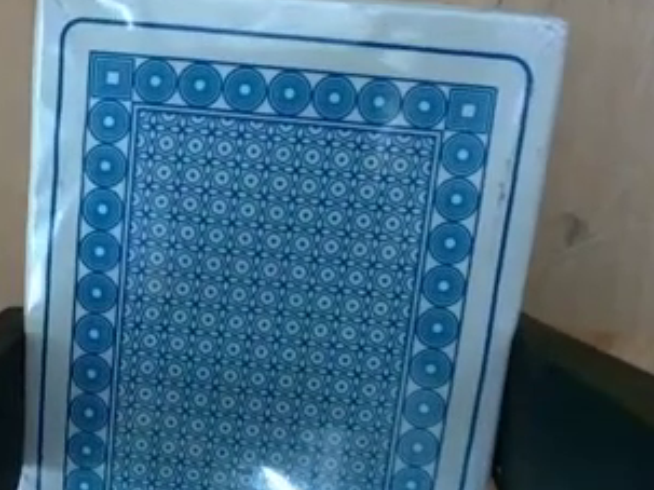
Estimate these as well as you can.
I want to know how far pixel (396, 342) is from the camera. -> 0.091 m
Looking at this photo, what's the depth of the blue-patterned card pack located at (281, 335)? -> 0.090 m
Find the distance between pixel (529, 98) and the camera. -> 0.087 m
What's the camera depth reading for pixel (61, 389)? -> 0.087 m
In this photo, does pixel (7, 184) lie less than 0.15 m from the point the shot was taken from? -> yes
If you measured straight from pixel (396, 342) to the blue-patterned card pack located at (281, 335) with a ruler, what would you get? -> 0.014 m
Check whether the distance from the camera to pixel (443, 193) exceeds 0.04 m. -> yes
